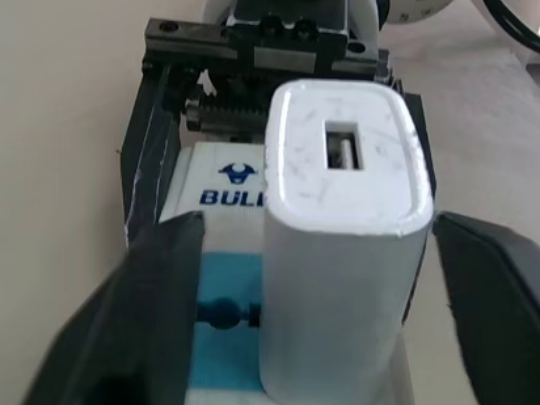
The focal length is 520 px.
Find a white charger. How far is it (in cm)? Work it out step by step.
Position in the image: (344, 254)
Opposite edges: (263, 243), (423, 248)
Apparent size = sqrt((423 - 263)^2 + (248 - 243)^2) = 160 px
Real size: about 2.6 cm
Distance from the camera = focal length * real size / apparent size = 520 * 2.6 / 160 = 8.4 cm
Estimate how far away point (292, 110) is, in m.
0.10
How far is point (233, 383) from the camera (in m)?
0.11
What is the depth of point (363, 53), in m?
0.17
